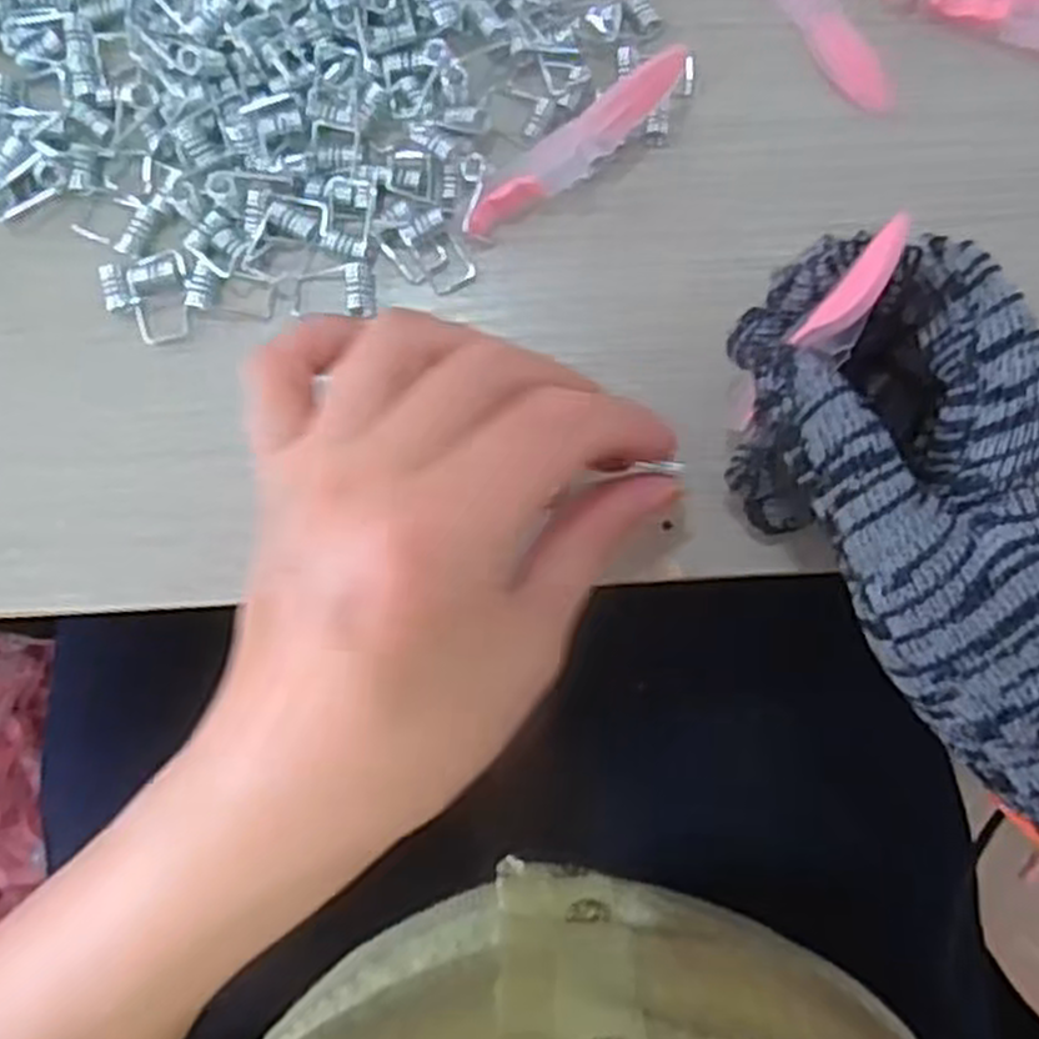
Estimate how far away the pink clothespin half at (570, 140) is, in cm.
28.2
